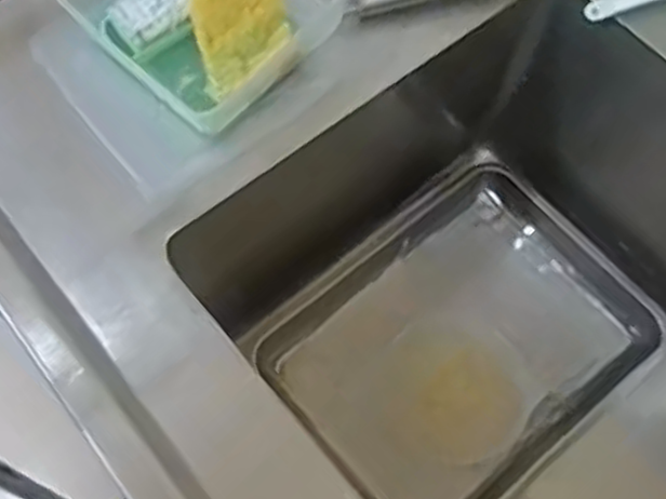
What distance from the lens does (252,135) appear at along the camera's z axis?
2.161 feet

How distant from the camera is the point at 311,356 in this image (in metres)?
0.867

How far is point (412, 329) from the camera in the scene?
87.9 cm

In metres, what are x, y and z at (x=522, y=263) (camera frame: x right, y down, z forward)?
(0.215, 0.015, 0.937)

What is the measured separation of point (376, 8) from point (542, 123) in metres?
0.348

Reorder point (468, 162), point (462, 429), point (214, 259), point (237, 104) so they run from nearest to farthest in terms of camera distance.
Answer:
1. point (237, 104)
2. point (214, 259)
3. point (462, 429)
4. point (468, 162)

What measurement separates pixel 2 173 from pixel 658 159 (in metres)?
0.710

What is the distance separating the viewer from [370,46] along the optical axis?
27.75 inches

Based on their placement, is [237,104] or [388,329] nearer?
[237,104]

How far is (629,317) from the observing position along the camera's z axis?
917mm

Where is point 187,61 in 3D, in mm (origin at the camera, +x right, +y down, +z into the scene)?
(-126, -163, 685)

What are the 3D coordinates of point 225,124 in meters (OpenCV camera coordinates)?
(-0.088, -0.102, 0.653)

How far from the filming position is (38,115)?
708 millimetres

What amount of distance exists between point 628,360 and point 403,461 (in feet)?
0.867

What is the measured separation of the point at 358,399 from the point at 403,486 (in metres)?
0.098

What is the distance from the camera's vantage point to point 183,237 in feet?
2.080

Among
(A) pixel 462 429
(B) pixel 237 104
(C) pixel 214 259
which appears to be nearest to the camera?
(B) pixel 237 104

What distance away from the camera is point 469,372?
34.11 inches

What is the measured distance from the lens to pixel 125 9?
0.669m

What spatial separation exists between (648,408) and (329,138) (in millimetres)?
487

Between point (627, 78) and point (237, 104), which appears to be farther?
point (627, 78)

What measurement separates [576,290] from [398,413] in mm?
249

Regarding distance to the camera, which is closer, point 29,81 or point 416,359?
point 29,81
